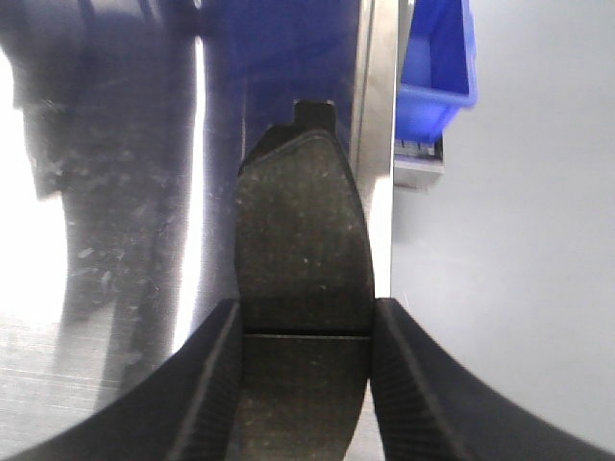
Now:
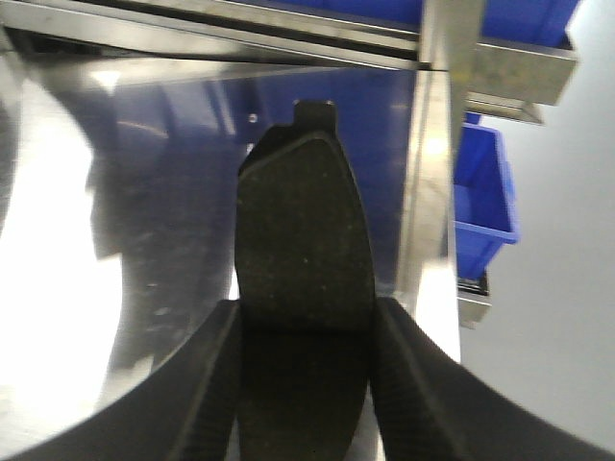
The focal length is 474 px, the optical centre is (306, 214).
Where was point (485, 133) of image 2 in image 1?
out of view
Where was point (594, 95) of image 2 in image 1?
out of view
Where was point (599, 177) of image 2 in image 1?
[564, 20]
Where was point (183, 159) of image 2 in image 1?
[105, 60]
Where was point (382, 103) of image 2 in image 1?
out of view
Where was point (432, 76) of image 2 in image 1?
out of view
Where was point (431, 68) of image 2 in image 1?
out of view
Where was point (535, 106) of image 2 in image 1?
out of view
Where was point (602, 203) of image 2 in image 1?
[564, 49]
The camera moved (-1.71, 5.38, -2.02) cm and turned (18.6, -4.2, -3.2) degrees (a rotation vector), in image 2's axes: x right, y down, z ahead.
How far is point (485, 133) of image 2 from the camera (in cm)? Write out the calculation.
In image 1: out of view, so can't triangulate
Depth ~ 107.5 cm
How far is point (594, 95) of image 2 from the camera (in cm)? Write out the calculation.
In image 1: out of view, so can't triangulate
Depth ~ 173.1 cm
